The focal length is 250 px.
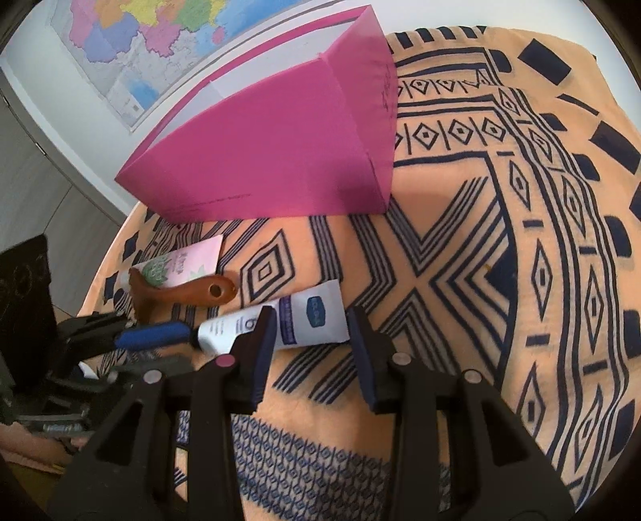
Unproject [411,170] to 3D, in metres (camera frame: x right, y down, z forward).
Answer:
(0.074, -0.059, 0.163)

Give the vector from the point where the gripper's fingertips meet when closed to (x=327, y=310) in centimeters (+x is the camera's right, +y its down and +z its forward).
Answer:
(0.7, -0.6, -0.3)

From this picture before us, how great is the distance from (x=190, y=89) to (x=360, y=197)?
49.3 centimetres

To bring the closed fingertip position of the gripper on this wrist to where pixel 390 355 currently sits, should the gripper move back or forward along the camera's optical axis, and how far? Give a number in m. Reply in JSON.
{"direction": "back", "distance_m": 0.049}

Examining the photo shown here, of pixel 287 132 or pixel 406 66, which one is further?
pixel 406 66

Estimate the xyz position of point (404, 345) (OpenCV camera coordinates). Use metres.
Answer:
(0.045, 0.045, 0.106)

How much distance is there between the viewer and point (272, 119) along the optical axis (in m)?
0.11

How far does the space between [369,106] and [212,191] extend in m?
0.14

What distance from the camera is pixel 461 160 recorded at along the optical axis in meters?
0.15

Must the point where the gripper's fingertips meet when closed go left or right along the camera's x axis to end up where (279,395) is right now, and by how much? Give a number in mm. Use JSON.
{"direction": "left", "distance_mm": 19}

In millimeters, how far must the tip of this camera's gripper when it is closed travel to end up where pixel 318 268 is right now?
37

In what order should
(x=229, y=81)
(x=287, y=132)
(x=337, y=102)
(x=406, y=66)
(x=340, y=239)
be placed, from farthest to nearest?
(x=229, y=81) → (x=406, y=66) → (x=340, y=239) → (x=287, y=132) → (x=337, y=102)

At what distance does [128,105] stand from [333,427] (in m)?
0.81

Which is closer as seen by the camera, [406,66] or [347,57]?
[347,57]

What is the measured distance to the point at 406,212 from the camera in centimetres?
14.8

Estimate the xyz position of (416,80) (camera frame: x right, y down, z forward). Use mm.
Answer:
(124, -202, 220)

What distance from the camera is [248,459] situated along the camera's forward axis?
101 millimetres

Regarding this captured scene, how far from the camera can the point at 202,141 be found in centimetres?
13.5

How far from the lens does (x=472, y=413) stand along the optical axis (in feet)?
0.15

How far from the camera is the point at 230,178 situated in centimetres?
16.5

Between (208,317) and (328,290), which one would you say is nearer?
(328,290)

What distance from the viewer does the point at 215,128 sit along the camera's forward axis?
0.402 ft

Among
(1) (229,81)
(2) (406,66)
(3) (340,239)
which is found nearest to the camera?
(3) (340,239)

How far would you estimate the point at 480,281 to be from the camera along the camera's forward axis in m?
0.10

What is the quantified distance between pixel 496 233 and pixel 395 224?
64mm

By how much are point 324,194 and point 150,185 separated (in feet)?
0.60

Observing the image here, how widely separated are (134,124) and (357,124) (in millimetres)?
774
